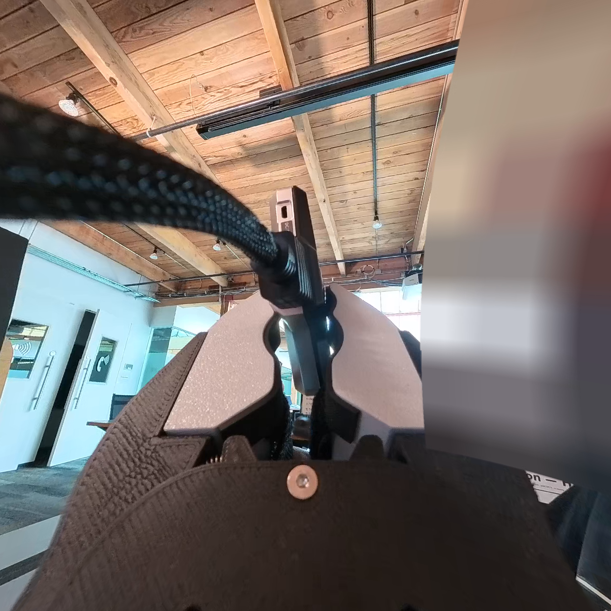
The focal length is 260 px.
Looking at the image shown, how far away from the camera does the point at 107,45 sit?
1.848 m

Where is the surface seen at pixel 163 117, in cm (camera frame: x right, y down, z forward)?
(-128.5, -169.7, 231.8)

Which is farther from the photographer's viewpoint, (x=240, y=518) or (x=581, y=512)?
(x=581, y=512)

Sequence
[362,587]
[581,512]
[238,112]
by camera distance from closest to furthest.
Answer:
[362,587] → [581,512] → [238,112]

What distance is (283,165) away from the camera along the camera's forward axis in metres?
2.895

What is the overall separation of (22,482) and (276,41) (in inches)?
200.47

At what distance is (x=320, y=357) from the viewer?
0.111 meters

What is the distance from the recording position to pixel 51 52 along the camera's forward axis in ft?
6.536

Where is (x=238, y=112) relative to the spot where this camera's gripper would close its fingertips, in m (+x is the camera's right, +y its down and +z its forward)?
(-0.525, -1.501, 1.867)

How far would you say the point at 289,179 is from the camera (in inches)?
121.24

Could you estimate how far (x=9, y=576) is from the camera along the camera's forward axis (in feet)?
1.289

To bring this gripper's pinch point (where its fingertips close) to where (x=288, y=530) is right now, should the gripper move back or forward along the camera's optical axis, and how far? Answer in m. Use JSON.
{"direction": "back", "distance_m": 0.100}

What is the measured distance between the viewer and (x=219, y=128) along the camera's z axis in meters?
2.060

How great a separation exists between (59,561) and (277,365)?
2.17 inches

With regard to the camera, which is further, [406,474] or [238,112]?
[238,112]

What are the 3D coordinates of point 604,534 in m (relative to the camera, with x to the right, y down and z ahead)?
(0.231, 0.177, 0.198)

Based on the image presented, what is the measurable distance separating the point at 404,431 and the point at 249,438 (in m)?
0.040

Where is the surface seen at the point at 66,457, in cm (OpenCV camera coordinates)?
(-363.5, 231.1, 390.7)

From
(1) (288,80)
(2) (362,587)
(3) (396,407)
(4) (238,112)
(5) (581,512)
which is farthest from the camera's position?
(4) (238,112)

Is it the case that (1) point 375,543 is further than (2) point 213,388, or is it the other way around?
(2) point 213,388

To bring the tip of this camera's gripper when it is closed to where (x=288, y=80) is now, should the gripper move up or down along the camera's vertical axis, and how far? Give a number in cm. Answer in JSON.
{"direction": "up", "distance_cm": 163.3}

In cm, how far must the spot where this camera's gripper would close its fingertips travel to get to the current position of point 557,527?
35.6

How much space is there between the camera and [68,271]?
4.238 metres

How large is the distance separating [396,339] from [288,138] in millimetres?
3041

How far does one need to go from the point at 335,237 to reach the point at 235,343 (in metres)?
3.789

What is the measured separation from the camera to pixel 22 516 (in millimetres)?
2186

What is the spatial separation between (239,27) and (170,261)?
399.1 cm
